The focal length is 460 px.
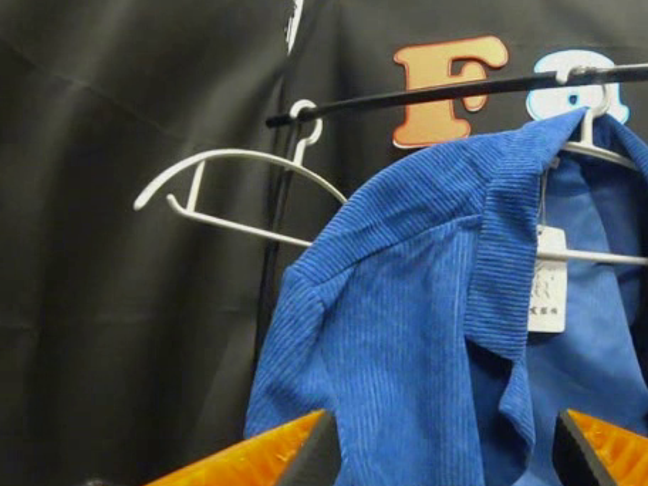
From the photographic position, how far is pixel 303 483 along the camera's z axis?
0.399 ft

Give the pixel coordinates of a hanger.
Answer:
[594,151]

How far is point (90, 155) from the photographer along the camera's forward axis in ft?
2.008

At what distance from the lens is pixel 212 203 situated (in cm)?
95.4

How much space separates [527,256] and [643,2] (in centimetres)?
108.0

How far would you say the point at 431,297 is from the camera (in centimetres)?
26.8

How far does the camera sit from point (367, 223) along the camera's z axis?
0.279m

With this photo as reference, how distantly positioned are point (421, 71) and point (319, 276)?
0.901 meters

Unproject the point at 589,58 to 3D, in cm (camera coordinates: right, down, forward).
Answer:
(57.8, -47.7, 81.7)

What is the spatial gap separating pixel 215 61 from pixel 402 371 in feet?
2.840

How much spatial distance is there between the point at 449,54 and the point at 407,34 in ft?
0.478

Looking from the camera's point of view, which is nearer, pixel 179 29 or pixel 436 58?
pixel 179 29

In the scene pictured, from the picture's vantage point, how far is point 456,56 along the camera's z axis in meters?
0.954

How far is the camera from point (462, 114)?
3.031ft

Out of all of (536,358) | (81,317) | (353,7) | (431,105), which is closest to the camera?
(536,358)

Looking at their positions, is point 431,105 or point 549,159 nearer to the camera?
point 549,159

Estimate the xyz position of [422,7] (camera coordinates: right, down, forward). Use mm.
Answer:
(224, -701, 1027)

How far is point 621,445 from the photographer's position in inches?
4.16
